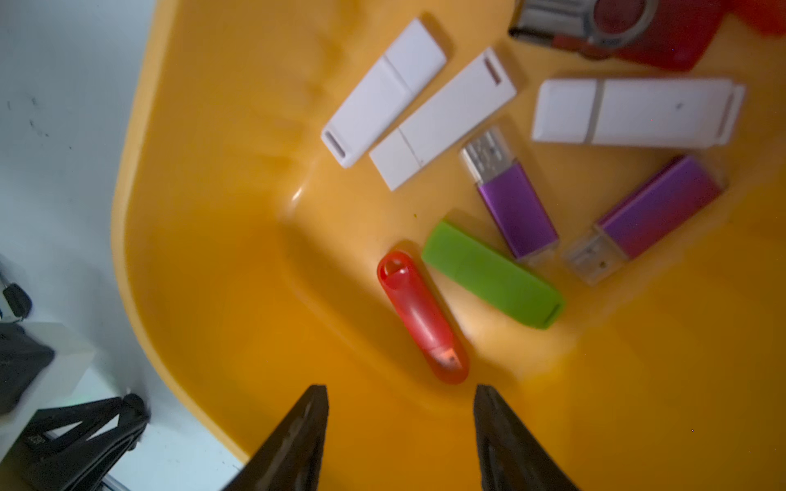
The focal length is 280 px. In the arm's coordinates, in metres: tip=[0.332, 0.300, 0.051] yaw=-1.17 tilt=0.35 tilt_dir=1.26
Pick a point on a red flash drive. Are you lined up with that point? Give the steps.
Red flash drive: pixel (421, 314)
Where the gripper would land: (414, 341)
Error right in the image: about 0.004 m
Error up in the image: about 0.014 m
Image right, in the arm's axes = (cos(yaw), sin(yaw)) = (cos(-1.17), sin(-1.17)) = (0.390, -0.921)
Image up, in the arm's axes = (-sin(yaw), cos(yaw)) = (0.921, 0.390)
Move = error right * image right + error up * image up = 0.004 * (0.390, -0.921) + 0.014 * (0.921, 0.390) = (0.014, 0.002) m
Target = tip + move = (0.332, 0.300) + (0.014, 0.002) = (0.346, 0.302) m
Length of the move = sqrt(0.014^2 + 0.002^2) = 0.014 m
Lined up (within 0.02 m)? 0.014 < 0.02, so yes
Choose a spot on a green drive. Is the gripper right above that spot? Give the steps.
Green drive: pixel (494, 276)
Where the gripper would land: (414, 341)
Error right in the image: about 0.033 m
Error up in the image: about 0.034 m
Image right, in the arm's axes = (cos(yaw), sin(yaw)) = (cos(-1.17), sin(-1.17)) = (0.390, -0.921)
Image up, in the arm's axes = (-sin(yaw), cos(yaw)) = (0.921, 0.390)
Move = error right * image right + error up * image up = 0.033 * (0.390, -0.921) + 0.034 * (0.921, 0.390) = (0.044, -0.017) m
Target = tip + move = (0.332, 0.300) + (0.044, -0.017) = (0.376, 0.283) m
Length of the move = sqrt(0.044^2 + (-0.017)^2) = 0.047 m
Lined up (within 0.02 m)? 0.047 >= 0.02, so no
